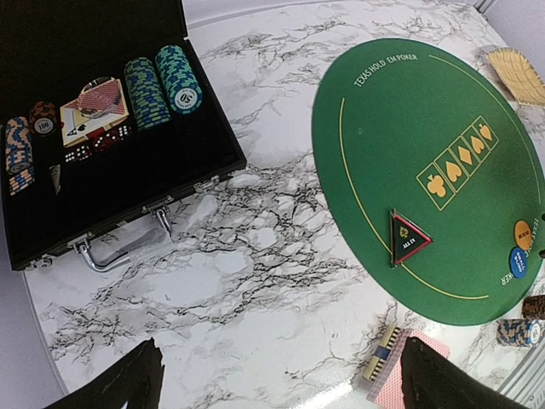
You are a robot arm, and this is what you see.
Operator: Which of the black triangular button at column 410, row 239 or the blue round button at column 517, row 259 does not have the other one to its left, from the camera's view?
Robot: the black triangular button
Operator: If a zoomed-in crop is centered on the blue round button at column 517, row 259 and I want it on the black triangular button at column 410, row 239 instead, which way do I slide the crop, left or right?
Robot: left
